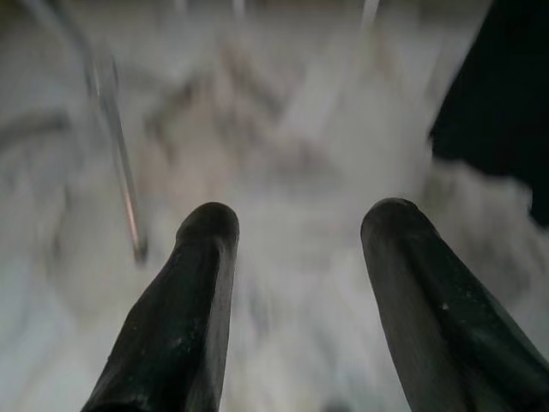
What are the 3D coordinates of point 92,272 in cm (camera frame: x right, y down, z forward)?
(-38.4, 13.6, 72.2)

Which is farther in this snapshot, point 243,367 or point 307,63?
point 307,63

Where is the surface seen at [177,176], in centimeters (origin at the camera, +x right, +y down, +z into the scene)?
(-21.6, -7.0, 77.0)

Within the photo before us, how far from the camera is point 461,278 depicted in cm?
6.4

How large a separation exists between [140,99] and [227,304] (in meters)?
0.88

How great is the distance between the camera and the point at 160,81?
87.4cm

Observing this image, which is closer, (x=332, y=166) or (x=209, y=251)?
(x=209, y=251)

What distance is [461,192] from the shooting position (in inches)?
30.28

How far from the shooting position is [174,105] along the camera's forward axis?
84.2 cm

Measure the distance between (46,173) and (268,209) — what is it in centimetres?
52.4

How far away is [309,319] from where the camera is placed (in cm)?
64.6

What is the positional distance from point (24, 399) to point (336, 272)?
0.62 metres

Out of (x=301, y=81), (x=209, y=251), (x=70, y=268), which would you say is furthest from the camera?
(x=301, y=81)

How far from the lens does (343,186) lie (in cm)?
76.6

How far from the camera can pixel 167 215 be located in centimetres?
74.0

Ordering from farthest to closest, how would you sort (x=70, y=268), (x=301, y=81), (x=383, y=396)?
1. (x=301, y=81)
2. (x=70, y=268)
3. (x=383, y=396)

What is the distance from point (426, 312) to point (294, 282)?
0.63 metres

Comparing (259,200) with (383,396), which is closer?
(383,396)

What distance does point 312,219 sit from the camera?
0.74m

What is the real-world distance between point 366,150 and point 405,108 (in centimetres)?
15.5

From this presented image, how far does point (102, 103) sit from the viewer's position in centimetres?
54.0

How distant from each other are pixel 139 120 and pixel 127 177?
158mm

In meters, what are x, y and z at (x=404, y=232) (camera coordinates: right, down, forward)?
(0.031, 0.006, 0.081)
